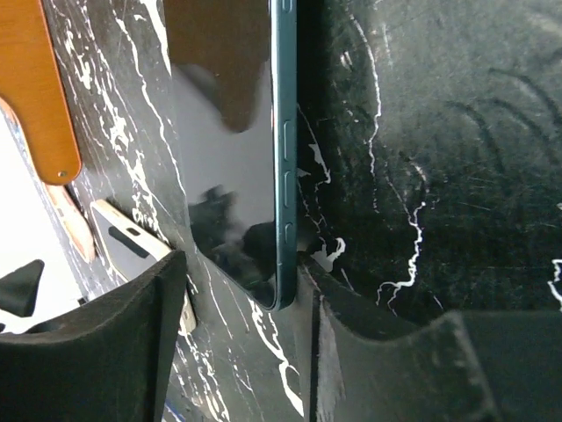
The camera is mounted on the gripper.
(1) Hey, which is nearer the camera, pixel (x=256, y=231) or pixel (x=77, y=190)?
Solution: pixel (x=256, y=231)
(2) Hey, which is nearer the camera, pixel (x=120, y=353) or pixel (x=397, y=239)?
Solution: pixel (x=120, y=353)
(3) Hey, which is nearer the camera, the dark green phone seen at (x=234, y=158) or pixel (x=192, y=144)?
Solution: dark green phone seen at (x=234, y=158)
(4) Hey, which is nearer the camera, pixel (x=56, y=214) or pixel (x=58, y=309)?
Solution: pixel (x=56, y=214)
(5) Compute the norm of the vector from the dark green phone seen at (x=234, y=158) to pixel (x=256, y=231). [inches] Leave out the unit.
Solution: 1.0
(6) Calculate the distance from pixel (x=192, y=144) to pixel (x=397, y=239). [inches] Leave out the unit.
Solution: 3.4
